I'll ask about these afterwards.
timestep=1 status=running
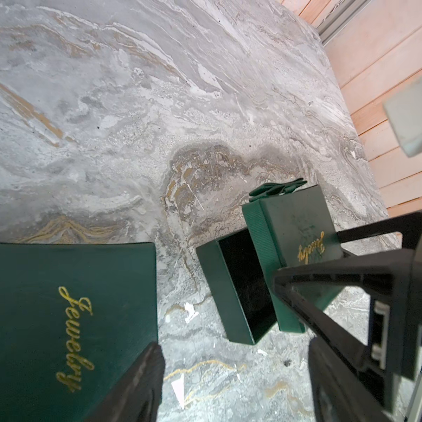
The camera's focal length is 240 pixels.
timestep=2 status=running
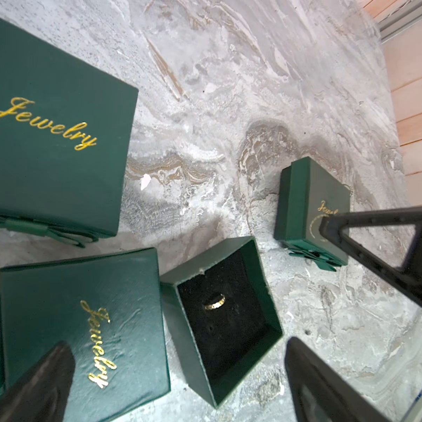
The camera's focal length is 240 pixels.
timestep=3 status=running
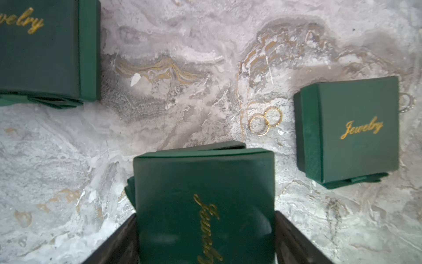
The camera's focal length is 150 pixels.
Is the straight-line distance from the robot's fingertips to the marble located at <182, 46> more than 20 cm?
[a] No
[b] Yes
a

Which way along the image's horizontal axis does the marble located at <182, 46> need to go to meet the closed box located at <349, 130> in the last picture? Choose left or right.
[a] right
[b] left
a

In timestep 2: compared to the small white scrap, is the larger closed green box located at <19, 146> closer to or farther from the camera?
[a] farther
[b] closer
b

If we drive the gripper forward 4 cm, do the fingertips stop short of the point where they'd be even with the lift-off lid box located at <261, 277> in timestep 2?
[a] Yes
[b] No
a

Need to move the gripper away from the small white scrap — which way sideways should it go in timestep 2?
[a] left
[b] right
b

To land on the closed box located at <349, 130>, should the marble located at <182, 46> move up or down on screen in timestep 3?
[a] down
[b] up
a

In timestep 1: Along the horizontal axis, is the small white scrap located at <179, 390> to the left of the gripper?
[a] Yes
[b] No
a

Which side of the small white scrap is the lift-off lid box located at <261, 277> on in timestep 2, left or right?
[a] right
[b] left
a

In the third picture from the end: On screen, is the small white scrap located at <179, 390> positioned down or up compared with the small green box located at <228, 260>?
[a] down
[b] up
a

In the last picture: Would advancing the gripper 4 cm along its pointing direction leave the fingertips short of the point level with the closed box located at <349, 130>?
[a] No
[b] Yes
b

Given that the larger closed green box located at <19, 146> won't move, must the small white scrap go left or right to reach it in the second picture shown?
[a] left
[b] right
a

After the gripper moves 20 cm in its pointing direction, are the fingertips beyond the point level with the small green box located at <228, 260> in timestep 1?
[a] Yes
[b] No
a

